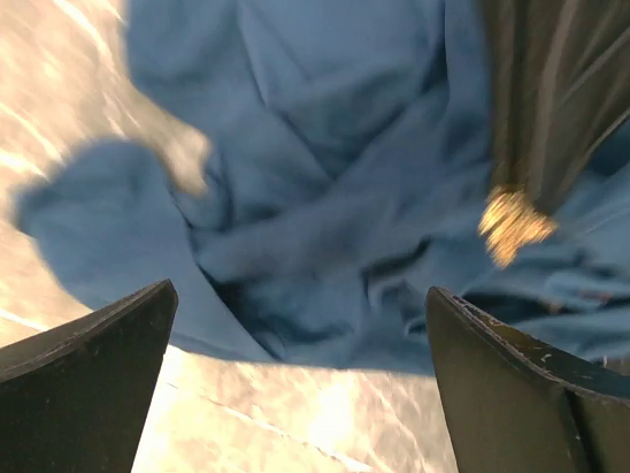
Along the camera's viewing axis, the spot at pixel x=73, y=188 is 280mm out.
Between the spot at pixel x=553, y=143 and the spot at pixel x=358, y=126, the greater distance from the camera belongs to the spot at pixel x=358, y=126.
The depth of the spot at pixel x=171, y=302 is 149mm.
The camera sees the spot at pixel x=479, y=224 at a depth of 201mm.
